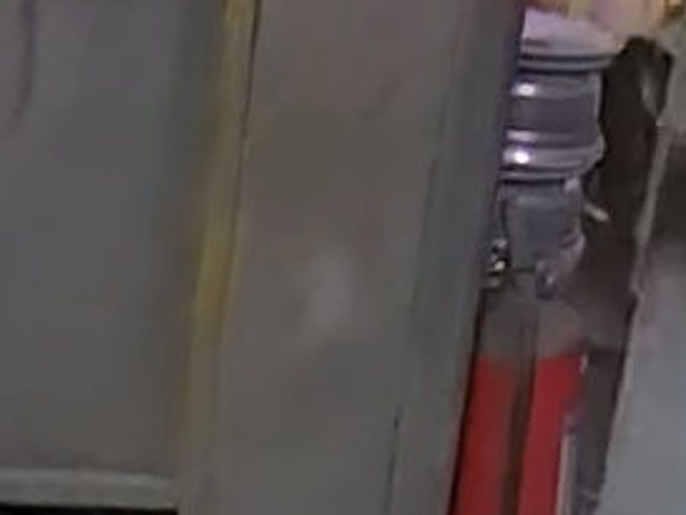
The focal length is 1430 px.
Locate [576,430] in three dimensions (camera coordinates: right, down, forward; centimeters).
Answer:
(22.1, 16.2, 136.6)

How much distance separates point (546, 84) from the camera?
235.6 centimetres

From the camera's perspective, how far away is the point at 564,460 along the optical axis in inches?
54.36

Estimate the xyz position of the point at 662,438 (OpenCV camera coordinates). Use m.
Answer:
(0.173, 0.097, 0.783)

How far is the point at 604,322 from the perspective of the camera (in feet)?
4.420

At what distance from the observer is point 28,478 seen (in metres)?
1.285

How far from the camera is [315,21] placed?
1288 millimetres

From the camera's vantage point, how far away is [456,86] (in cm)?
132.5

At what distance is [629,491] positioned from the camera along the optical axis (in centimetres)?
80.9

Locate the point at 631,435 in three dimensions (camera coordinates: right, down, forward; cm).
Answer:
(16.0, 9.8, 80.1)

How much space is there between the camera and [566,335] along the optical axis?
137.6cm

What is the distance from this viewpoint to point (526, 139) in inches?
87.85
